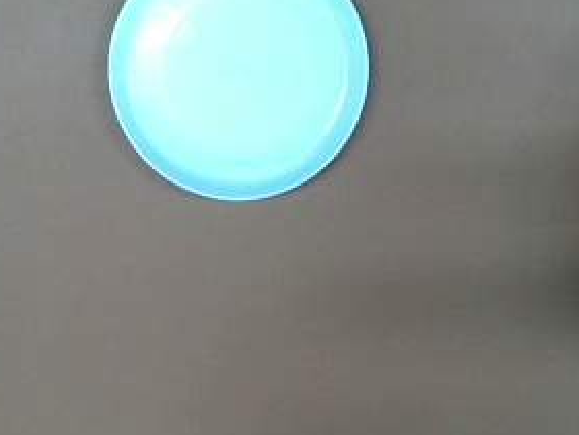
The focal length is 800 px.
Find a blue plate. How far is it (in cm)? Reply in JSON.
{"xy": [237, 64], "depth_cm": 57.5}
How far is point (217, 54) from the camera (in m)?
0.574
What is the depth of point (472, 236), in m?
0.601
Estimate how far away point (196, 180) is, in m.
0.587
